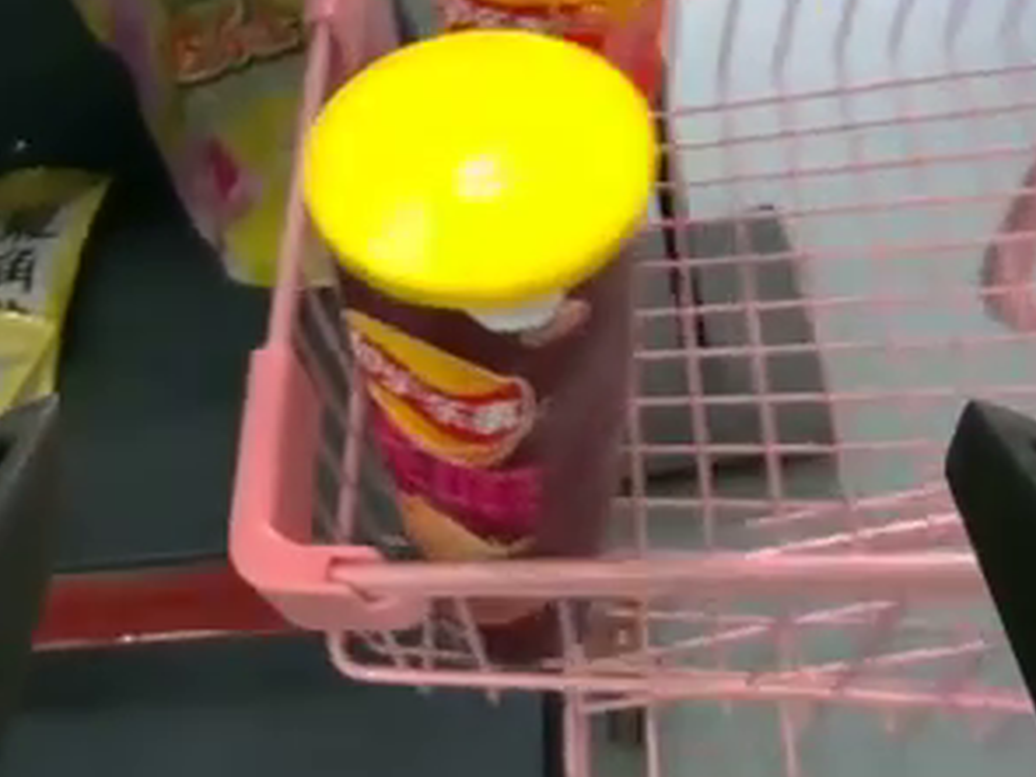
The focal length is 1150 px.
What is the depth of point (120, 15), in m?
0.564
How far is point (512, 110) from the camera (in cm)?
21.5
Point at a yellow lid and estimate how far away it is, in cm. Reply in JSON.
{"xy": [481, 145], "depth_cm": 21.2}
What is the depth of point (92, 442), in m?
0.619
